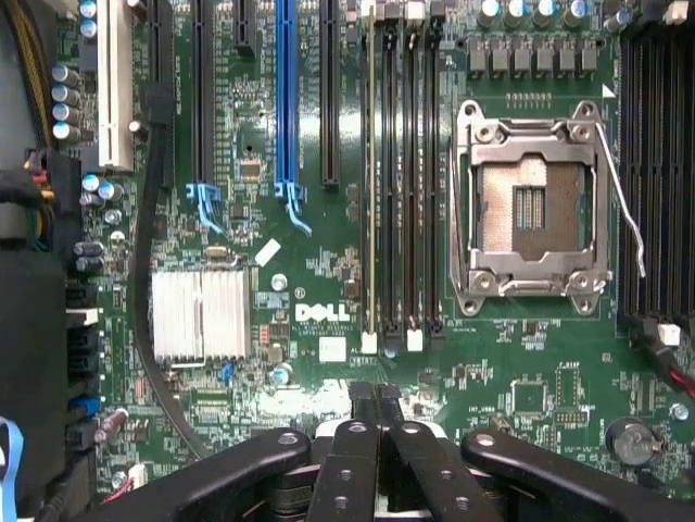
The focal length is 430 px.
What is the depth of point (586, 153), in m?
0.200
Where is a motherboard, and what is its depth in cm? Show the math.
Position in the image: (394, 201)
Opposite edges: (76, 249), (665, 249)
Size in pixels = 665 - 76 = 589 px
Real size ≈ 28.0 cm
Depth = focal length × real size / size in pixels = 430 × 28.0 / 589 = 20.4 cm
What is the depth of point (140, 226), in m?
0.202
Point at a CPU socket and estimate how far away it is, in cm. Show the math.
Position in the image: (527, 178)
Opposite edges: (528, 120), (530, 296)
Size in pixels = √((530 - 528)² + (296 - 120)²) = 176 px
Real size ≈ 8.3 cm
Depth = focal length × real size / size in pixels = 430 × 8.3 / 176 = 20.3 cm
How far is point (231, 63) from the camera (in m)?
0.208
